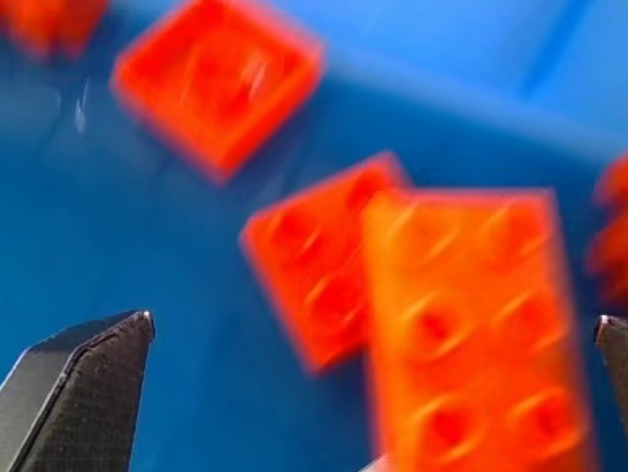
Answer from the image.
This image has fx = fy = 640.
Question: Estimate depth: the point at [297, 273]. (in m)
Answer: 0.131 meters.

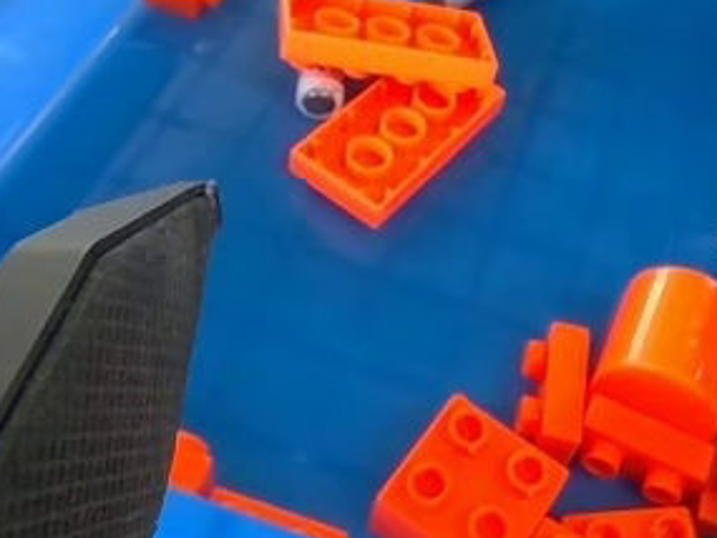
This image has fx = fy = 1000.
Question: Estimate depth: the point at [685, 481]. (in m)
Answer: 0.217 meters.

